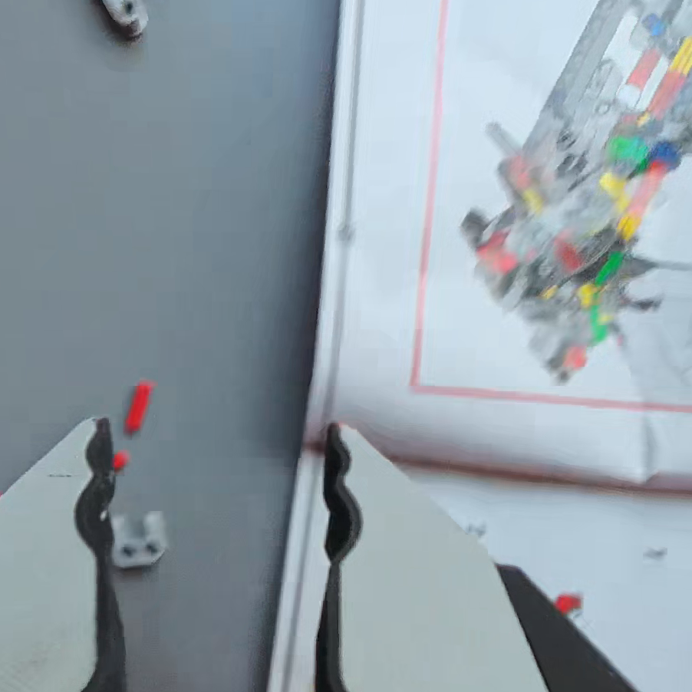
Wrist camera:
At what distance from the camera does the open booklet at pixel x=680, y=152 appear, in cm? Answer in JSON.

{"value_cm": 20.7}

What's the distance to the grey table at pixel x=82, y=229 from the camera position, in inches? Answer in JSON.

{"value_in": 7.7}

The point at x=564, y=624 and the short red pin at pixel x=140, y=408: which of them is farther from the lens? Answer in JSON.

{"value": "short red pin at pixel x=140, y=408"}

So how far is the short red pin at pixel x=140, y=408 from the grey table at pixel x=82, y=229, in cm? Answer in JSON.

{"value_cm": 5.9}

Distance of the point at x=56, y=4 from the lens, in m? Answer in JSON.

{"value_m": 0.201}

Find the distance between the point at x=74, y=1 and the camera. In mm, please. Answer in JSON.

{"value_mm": 202}

